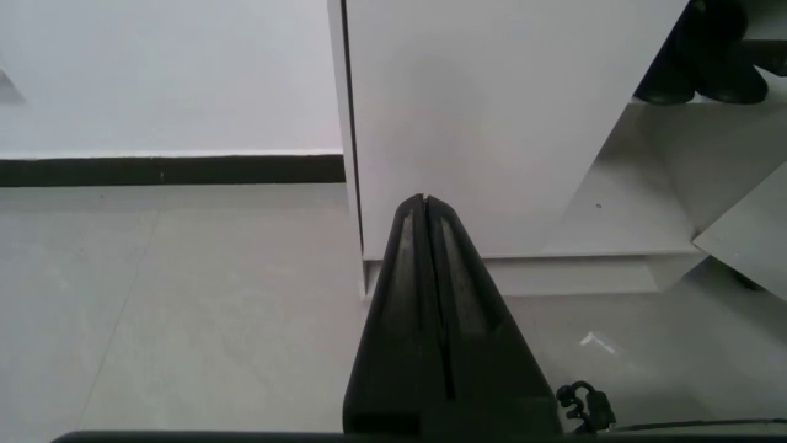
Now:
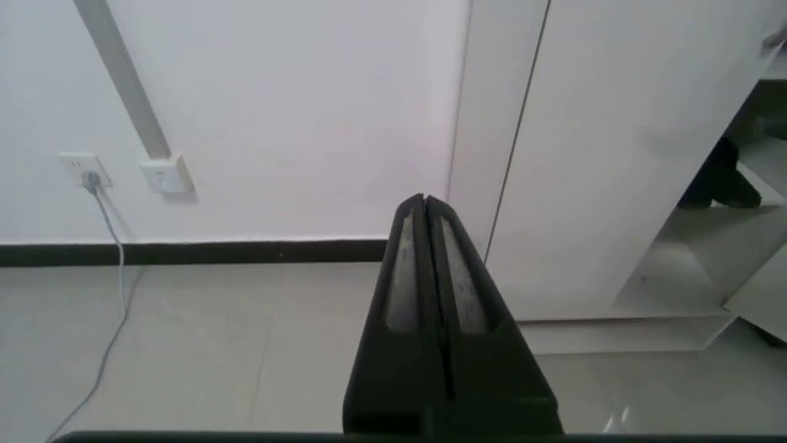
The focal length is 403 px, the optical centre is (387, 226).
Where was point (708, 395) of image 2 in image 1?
[664, 348]
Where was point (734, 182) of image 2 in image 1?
[731, 67]
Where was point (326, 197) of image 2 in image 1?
[190, 97]
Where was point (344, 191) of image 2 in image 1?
[212, 88]
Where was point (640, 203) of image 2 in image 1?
[569, 84]
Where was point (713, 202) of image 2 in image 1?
[697, 96]
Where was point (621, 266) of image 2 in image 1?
[552, 186]
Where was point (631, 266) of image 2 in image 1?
[565, 186]
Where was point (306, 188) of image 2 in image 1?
[160, 84]
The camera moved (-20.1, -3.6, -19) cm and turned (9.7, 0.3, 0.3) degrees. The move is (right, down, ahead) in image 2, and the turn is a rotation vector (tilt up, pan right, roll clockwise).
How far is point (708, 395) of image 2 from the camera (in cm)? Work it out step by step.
Match in image 1: (664, 348)
Lens distortion: too large to triangulate
Depth ≈ 82.8 cm
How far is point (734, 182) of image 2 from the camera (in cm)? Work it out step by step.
Match in image 1: (731, 67)
Lens distortion: too large to triangulate
Depth ≈ 69.7 cm
